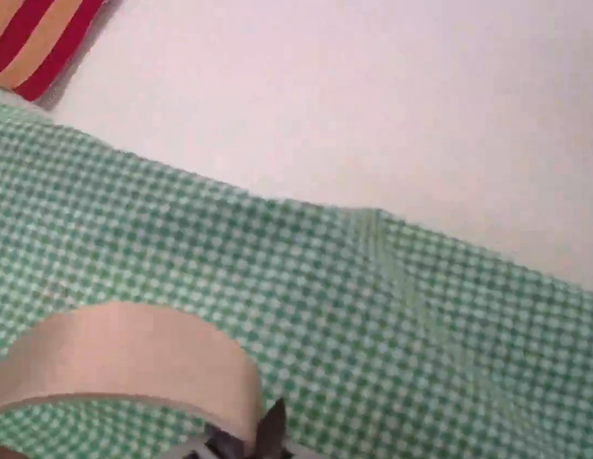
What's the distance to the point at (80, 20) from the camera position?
73.0 centimeters.

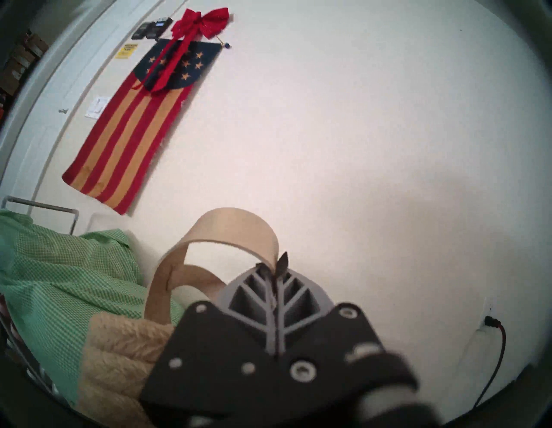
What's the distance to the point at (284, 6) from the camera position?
76.2 centimeters.

